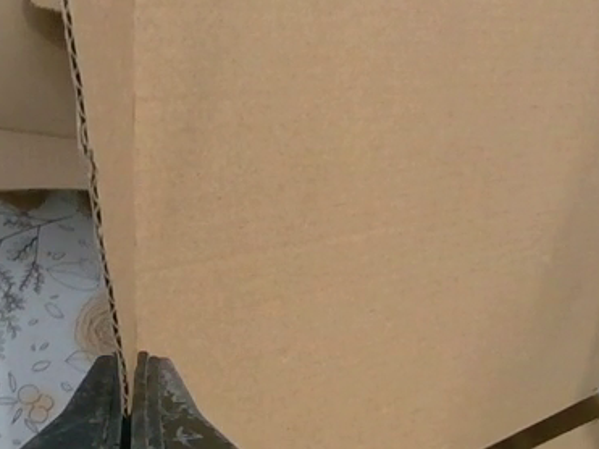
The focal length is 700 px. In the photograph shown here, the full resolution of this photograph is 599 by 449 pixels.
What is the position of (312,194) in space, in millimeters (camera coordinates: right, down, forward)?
(3, -8, 196)

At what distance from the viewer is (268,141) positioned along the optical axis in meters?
0.183

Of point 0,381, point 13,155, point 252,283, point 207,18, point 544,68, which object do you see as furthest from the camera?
point 13,155

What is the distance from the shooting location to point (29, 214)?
1.060 ft

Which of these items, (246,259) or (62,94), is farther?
(62,94)

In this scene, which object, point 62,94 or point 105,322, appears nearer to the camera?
point 105,322

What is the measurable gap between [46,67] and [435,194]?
0.751ft

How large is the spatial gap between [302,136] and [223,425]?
8.0 cm

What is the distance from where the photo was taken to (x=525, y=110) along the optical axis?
0.255m

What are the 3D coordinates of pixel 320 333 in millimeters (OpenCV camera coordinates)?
(5, 32, 208)

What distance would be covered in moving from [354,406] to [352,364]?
15 millimetres

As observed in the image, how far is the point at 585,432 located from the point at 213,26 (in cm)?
25.6

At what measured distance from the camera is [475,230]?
250 millimetres

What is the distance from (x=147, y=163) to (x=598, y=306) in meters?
0.229

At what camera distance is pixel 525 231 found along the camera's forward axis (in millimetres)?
270

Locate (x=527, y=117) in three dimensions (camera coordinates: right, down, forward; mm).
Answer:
(73, -35, 256)

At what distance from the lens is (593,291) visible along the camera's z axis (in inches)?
12.30

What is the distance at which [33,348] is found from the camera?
0.293 m

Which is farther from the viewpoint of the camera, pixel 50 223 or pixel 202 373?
pixel 50 223

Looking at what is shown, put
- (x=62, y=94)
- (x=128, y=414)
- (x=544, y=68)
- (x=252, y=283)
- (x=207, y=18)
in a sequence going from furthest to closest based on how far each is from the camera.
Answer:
(x=62, y=94)
(x=544, y=68)
(x=252, y=283)
(x=207, y=18)
(x=128, y=414)

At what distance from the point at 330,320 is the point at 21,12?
0.880 feet

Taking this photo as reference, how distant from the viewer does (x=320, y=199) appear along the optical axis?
0.199m

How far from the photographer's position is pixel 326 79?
19.3 cm
